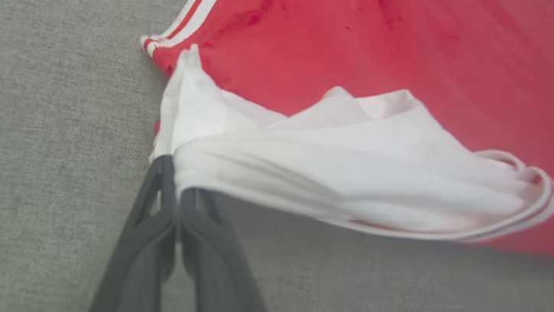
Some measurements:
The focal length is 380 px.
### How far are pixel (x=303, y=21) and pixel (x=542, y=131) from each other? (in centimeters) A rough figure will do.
~18cm

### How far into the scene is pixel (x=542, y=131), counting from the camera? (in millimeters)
The depth is 288mm.

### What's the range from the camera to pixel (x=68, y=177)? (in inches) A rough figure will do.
Depth: 6in.

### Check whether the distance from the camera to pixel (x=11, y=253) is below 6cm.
No.

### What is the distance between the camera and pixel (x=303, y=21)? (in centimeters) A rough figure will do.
I'd estimate 23cm.

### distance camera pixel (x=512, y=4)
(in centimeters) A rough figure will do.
I'd say 36cm.

